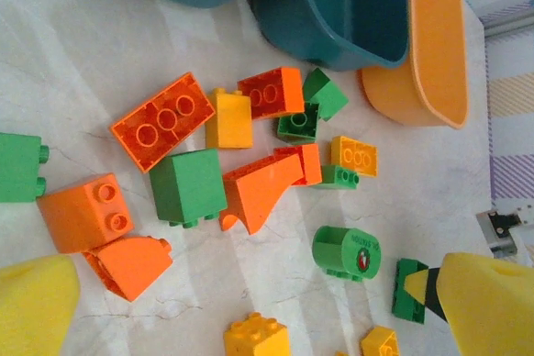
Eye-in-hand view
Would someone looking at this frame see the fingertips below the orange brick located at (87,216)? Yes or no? Yes
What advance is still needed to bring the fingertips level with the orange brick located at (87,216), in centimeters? Around 7.1 cm
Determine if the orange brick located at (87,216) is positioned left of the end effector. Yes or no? Yes
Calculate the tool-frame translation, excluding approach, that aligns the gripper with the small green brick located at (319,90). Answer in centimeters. Right: 5.7 cm / down: 2.9 cm
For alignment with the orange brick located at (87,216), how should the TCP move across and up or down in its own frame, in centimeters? Left: 8.1 cm / down: 3.8 cm
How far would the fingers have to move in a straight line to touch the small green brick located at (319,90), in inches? Around 9.4 in
